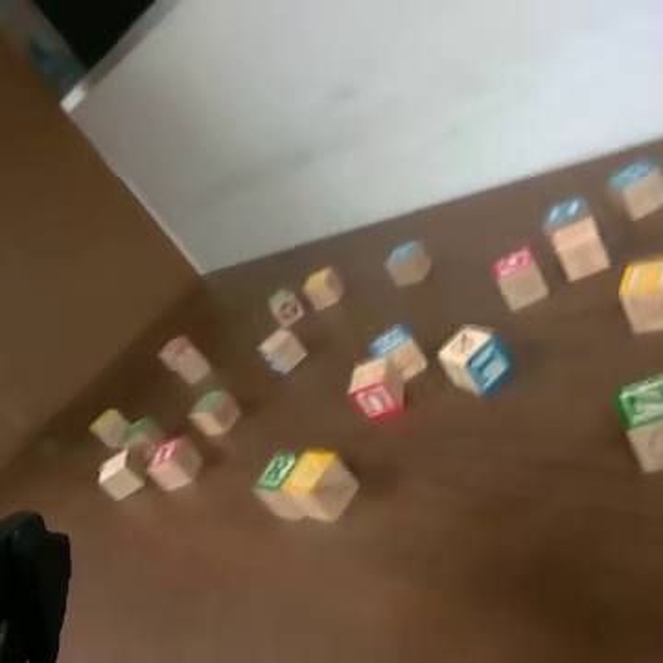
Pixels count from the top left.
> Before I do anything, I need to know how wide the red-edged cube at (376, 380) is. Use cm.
3.8 centimeters
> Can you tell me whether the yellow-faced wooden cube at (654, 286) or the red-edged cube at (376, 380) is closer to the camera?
the yellow-faced wooden cube
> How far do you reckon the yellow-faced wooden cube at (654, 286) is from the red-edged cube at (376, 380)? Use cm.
19.1 centimeters
